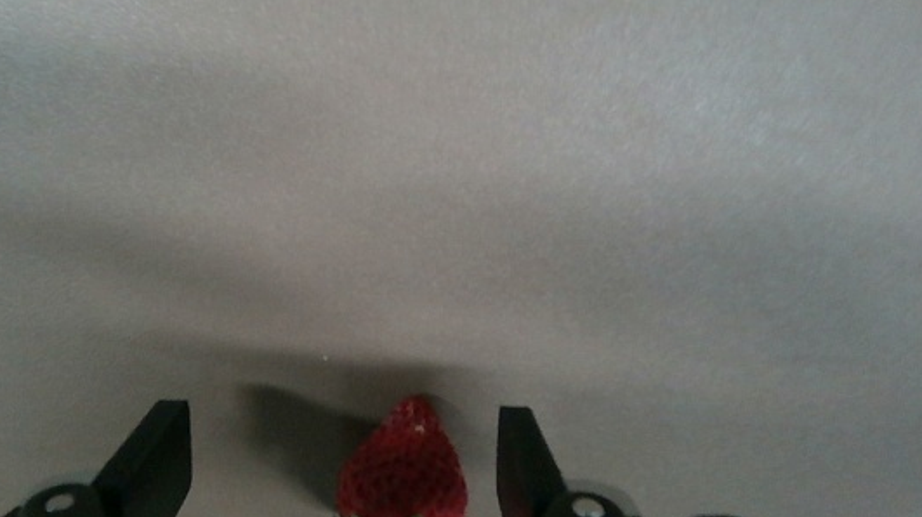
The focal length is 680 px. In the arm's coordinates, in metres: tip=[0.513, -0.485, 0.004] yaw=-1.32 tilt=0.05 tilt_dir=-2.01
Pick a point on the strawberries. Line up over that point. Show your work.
Strawberries: pixel (407, 486)
Going straight down, the gripper lands at: (343, 455)
Error right in the picture: about 0.015 m
Error up in the picture: about -0.003 m
Picture right, in the arm's axes = (cos(yaw), sin(yaw)) = (cos(-1.32), sin(-1.32)) = (0.248, -0.969)
Picture up, in the arm's axes = (-sin(yaw), cos(yaw)) = (0.969, 0.248)
Move = error right * picture right + error up * picture up = 0.015 * (0.248, -0.969) + (-0.003) * (0.969, 0.248) = (0.001, -0.015) m
New position = tip + move = (0.513, -0.485) + (0.001, -0.015) = (0.514, -0.500) m
Distance to move = sqrt(0.001^2 + (-0.015)^2) = 0.015 m
Lined up before the move (within 0.02 m)? 0.015 < 0.02, so yes
